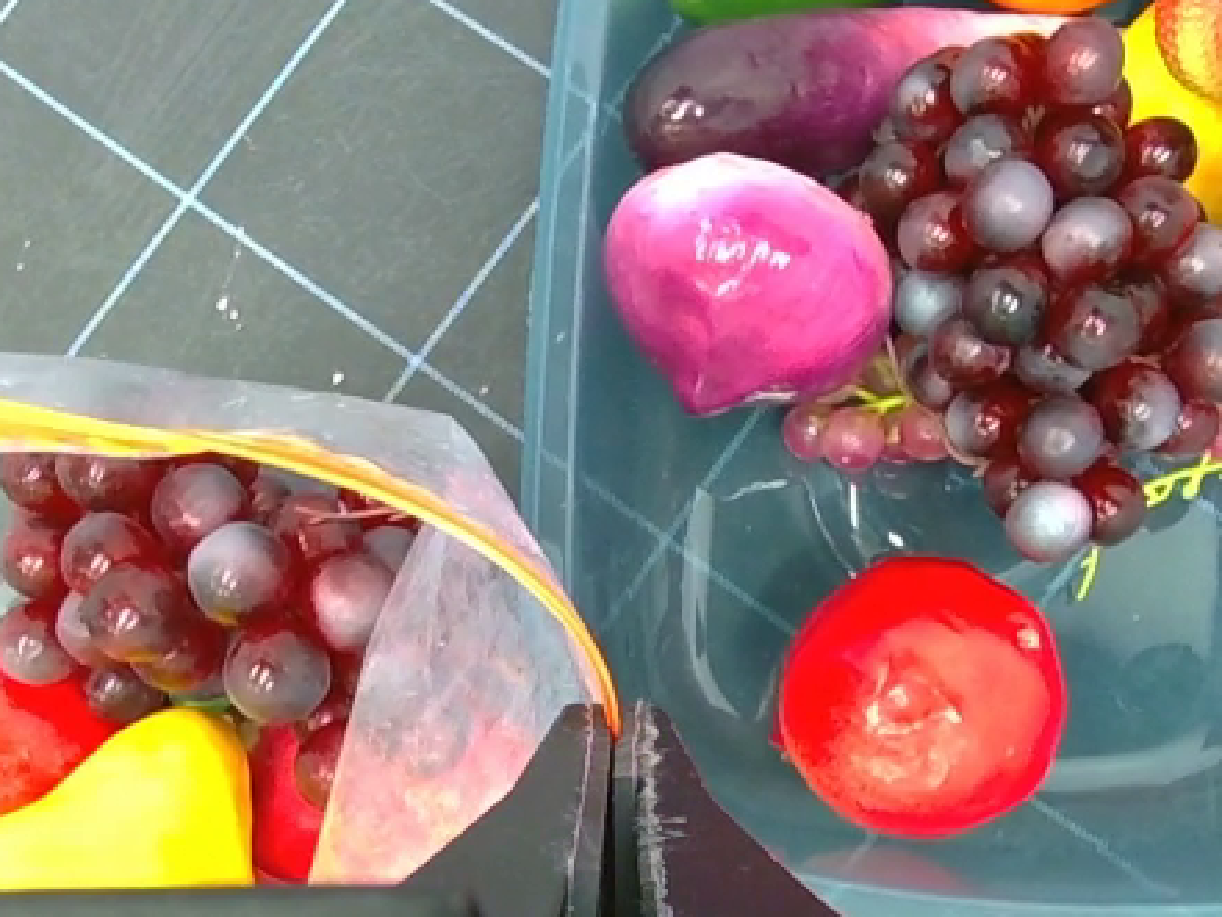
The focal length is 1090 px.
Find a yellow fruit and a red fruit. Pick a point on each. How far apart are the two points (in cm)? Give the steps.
Yellow fruit: pixel (1156, 87), depth ≈ 27.6 cm
Red fruit: pixel (921, 699), depth ≈ 27.0 cm
Difference across the image ≈ 16.9 cm
Depth difference = 27.6 - 27.0 = 0.6 cm
Total distance = sqrt(difference across the image^2 + depth difference^2) = sqrt(16.9^2 + 0.6^2) = 16.9 cm
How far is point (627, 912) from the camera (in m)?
0.077
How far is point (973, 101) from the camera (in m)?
0.269
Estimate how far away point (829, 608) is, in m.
0.296
